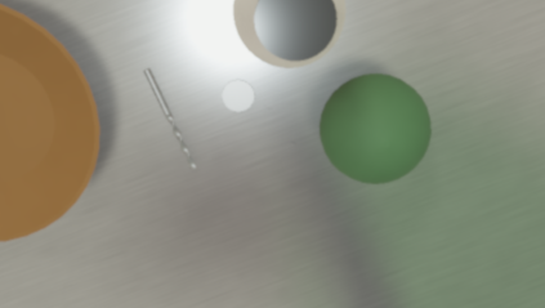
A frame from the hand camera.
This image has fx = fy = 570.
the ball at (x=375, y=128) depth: 30.9 centimeters
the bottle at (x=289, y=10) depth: 20.3 centimeters
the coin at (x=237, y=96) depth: 36.6 centimeters
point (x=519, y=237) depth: 40.4 centimeters
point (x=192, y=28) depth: 35.5 centimeters
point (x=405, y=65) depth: 36.4 centimeters
